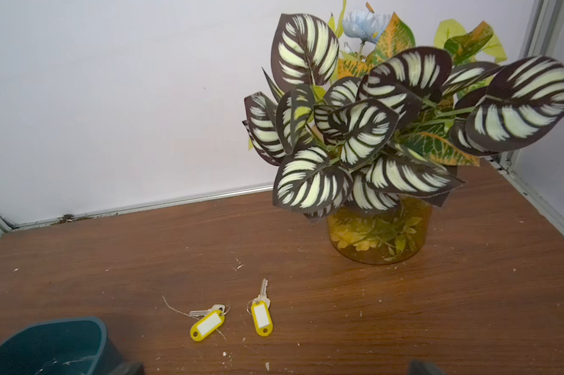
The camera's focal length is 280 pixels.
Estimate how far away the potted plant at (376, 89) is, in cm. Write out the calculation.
True size ≈ 17.9 cm
Edge pixels: (308, 14), (462, 183)
Size in pixels = sqrt((462 - 308)^2 + (183 - 14)^2) = 229 px
Distance from the camera = focal length * true size / size in pixels = 280 * 17.9 / 229 = 21.9 cm
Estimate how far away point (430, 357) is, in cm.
30.3
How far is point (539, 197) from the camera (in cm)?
47.8
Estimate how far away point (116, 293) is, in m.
0.497
